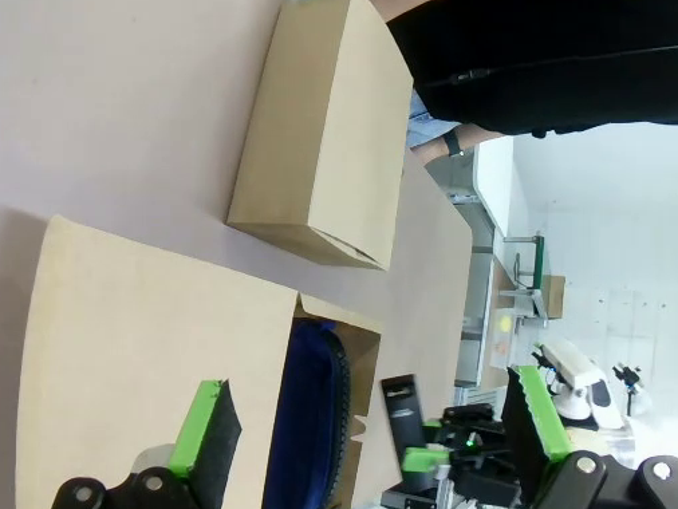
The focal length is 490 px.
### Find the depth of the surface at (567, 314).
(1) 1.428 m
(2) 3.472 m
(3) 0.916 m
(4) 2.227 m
2

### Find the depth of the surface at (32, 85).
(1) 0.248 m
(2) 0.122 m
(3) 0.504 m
1

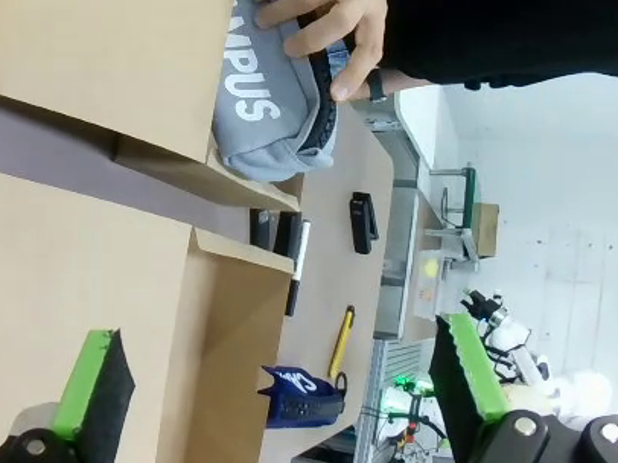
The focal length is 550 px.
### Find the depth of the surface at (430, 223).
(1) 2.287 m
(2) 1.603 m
1

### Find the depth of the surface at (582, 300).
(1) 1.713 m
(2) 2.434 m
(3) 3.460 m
3

